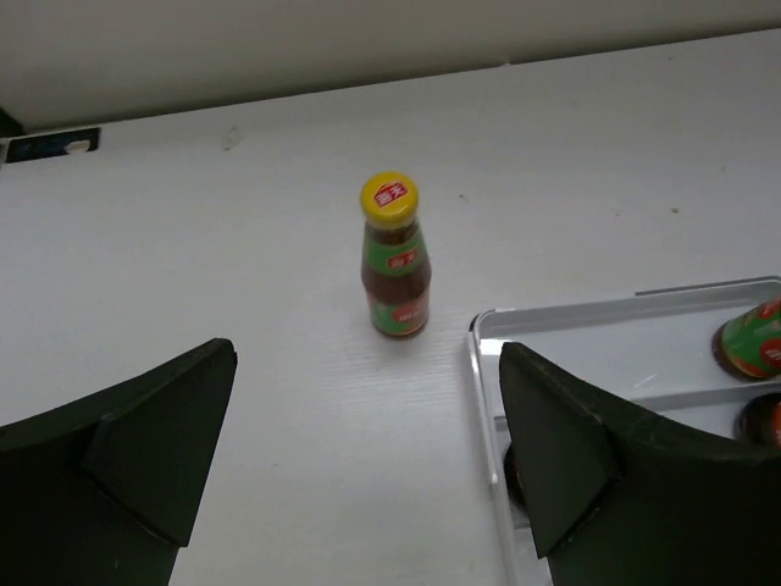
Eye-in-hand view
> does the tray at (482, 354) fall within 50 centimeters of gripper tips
yes
